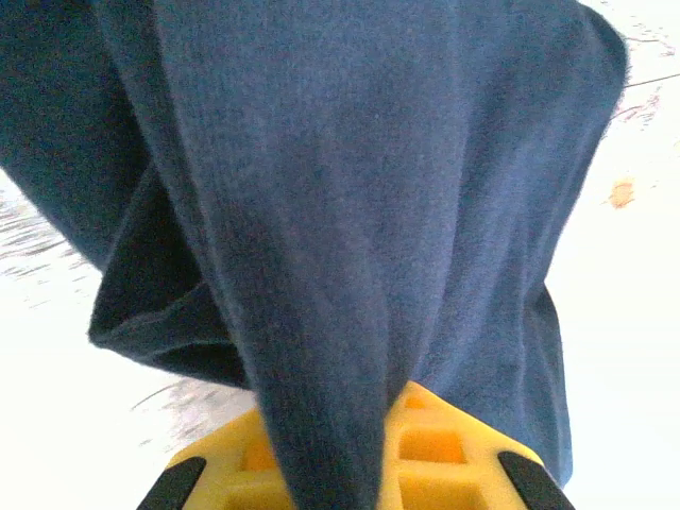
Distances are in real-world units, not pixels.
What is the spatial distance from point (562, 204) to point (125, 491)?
0.214 meters

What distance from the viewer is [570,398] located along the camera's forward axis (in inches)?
8.53

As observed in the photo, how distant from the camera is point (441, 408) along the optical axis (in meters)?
0.079

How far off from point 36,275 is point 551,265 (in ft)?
0.705

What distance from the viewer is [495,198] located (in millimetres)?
150

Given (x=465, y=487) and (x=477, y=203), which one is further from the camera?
(x=477, y=203)

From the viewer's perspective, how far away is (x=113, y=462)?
14.8 cm

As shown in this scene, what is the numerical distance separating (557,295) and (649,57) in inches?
5.16

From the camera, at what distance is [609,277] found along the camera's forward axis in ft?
0.710

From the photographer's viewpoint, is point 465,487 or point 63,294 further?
point 63,294

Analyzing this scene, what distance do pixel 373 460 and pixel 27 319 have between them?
0.432ft

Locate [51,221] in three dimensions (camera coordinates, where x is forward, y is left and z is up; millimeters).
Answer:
(128, 91, 11)

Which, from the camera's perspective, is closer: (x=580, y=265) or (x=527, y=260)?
(x=527, y=260)

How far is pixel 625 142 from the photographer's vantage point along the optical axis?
210mm

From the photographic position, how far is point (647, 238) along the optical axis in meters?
0.222

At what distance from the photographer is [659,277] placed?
228 mm

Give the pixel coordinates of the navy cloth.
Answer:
(372, 192)

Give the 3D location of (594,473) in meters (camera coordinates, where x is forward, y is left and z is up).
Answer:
(0.228, -0.140, -0.121)
